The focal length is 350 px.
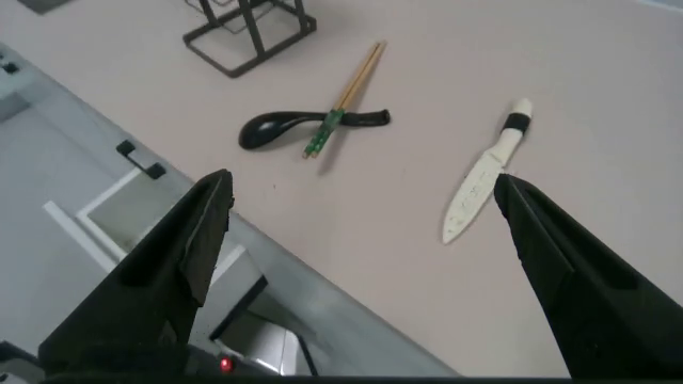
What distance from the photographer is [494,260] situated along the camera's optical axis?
10.89 inches

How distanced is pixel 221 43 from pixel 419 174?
0.310 m

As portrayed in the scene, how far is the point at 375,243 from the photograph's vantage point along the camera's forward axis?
0.939 ft

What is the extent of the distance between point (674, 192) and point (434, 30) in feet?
1.025

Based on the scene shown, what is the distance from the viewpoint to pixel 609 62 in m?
0.414

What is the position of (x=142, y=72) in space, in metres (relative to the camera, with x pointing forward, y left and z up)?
(0.417, 0.238, 0.145)

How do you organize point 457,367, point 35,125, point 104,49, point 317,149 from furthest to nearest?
point 35,125 > point 104,49 > point 317,149 > point 457,367

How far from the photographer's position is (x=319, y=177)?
12.72 inches

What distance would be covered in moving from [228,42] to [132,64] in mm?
120

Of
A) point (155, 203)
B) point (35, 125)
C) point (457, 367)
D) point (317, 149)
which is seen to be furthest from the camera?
point (35, 125)

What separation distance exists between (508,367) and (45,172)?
165.9 centimetres

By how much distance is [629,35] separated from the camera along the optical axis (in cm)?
44.4

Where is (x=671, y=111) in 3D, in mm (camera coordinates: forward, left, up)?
(369, -357, 86)

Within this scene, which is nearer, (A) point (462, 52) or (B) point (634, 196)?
(B) point (634, 196)

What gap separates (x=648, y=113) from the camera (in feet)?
1.204

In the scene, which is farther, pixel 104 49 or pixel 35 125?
pixel 35 125

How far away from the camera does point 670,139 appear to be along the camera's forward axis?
0.347 metres

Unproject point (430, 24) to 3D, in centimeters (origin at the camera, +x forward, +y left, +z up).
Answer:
(46.2, -12.1, 22.4)

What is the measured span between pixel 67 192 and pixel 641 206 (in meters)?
1.592

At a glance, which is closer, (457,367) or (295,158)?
(457,367)

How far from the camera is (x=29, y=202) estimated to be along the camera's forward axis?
1274 mm

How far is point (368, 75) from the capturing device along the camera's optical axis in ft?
1.326

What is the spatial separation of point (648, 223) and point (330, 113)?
298 millimetres
